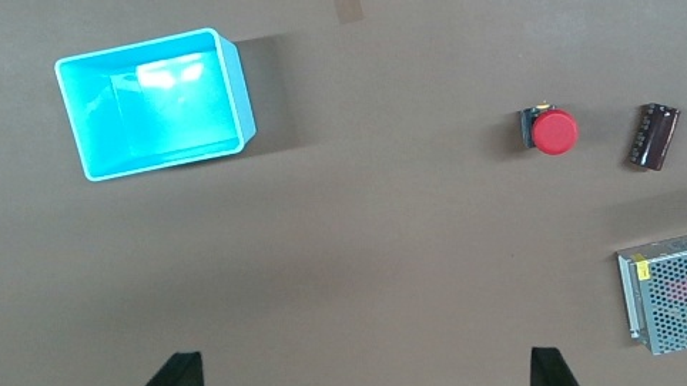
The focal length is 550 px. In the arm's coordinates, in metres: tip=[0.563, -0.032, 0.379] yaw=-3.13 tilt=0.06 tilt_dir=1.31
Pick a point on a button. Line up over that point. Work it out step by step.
Button: at (555, 131)
Going straight down, the gripper lands at: (401, 159)
Gap right in the picture ≈ 0.132 m
Gap up in the picture ≈ 0.032 m
Picture right, in the arm's axes = (cos(yaw), sin(yaw)) = (cos(-3.13), sin(-3.13)) = (-1.000, -0.012)
Picture up, in the arm's axes = (-sin(yaw), cos(yaw)) = (0.012, -1.000)
Move = gap right × picture right + gap up × picture up = 0.132 × (-1.000, -0.012) + 0.032 × (0.012, -1.000) = (-0.132, -0.034) m
New position = tip + move = (0.563, -0.032) + (-0.132, -0.034) = (0.431, -0.066) m
Distance to move = √((-0.132)² + (-0.034)²) = 0.136 m
Already lined up (within 0.02 m)? 0.136 ≥ 0.02, so no
